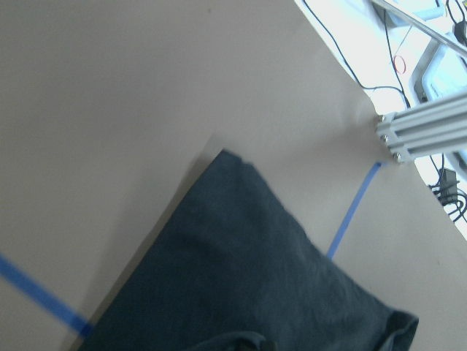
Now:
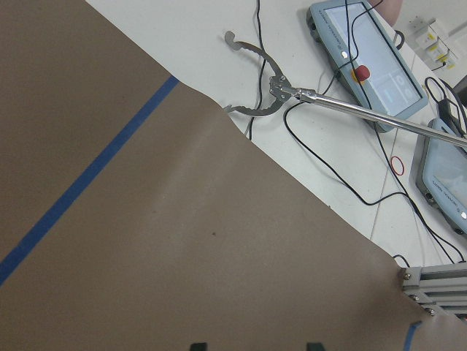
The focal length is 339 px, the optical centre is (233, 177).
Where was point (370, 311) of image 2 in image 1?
[341, 136]
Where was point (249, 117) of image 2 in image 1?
out of view
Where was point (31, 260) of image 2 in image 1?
out of view
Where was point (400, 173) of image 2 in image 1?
[401, 72]
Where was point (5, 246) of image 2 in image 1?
out of view
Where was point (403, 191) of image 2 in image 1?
[400, 89]
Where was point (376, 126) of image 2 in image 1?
[386, 19]
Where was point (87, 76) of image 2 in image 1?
out of view
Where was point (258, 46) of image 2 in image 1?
out of view
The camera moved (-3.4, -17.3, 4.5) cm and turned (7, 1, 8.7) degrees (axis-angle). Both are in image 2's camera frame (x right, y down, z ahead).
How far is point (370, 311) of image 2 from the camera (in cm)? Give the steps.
In image 1: (341, 136)
Lens distortion: small
Corrected for the turn = (341, 136) rotated by (-7, -1, -8.7) degrees = (329, 162)
Parallax in y = 162 - 311 = -149 px
Pixels from centre = 162 - 177 = -15 px
Depth = (focal length · move down - pixels from centre · move ahead) / parallax = (339 · (-17.3) - (-15) · 4.5) / (-149) = (-5864.7 - (-67.5)) / (-149) = -5797.2 / (-149) = 38.9 cm
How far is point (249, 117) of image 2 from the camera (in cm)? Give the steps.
In image 1: out of view, so can't triangulate
Depth ≈ 53.2 cm
